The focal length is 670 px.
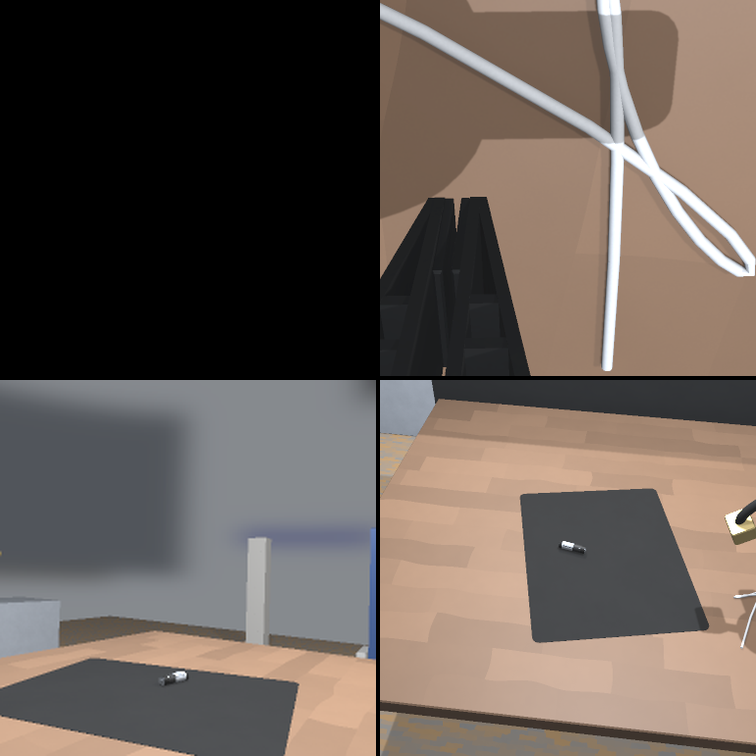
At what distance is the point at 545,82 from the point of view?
0.583 ft

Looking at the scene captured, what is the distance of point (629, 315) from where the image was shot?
221 millimetres

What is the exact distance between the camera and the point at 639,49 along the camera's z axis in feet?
0.573

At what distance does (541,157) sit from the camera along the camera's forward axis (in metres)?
0.189

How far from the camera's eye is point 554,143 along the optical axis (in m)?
0.187

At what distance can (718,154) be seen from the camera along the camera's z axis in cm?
19.2

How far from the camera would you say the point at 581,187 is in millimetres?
195

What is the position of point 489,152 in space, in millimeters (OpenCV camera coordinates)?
(-22, -10, 187)

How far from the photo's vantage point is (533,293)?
0.214 metres

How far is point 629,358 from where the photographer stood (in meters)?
0.230

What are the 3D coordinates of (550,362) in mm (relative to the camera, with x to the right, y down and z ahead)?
(-6, 59, 229)
